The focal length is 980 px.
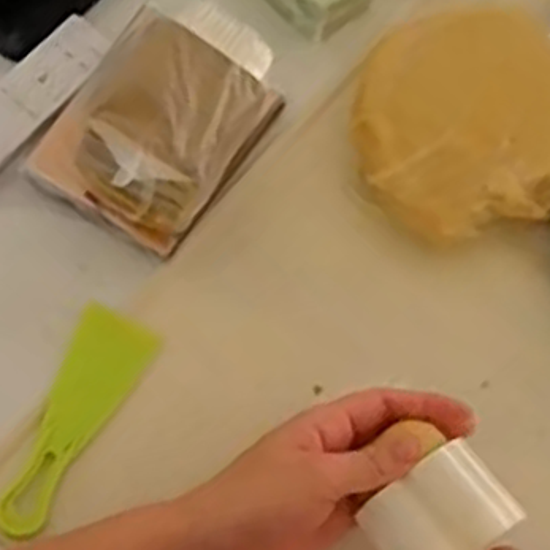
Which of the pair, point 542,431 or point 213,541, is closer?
point 213,541

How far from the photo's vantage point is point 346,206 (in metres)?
0.624

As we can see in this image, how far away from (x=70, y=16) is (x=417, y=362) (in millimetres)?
312

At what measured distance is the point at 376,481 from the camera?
46.4cm

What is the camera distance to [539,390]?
0.577 metres

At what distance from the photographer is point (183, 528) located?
1.455 ft

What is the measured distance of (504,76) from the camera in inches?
24.07

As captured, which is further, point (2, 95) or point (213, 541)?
point (2, 95)

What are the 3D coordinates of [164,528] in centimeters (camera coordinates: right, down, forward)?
(-5.1, 11.7, 44.3)

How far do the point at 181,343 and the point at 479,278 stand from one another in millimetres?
182

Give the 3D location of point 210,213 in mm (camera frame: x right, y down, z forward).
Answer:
(-40, -38, 606)

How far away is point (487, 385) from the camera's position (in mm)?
578

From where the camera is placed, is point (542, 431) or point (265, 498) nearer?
point (265, 498)

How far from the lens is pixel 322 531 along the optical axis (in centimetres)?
46.6

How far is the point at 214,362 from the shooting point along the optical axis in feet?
1.901

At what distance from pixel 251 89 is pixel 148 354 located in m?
0.158

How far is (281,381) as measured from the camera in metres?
0.580

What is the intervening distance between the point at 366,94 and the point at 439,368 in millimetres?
170

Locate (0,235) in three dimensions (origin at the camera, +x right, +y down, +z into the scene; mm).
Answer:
(-167, -24, 588)

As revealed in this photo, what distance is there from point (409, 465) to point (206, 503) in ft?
0.321

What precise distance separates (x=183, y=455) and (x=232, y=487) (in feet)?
0.331
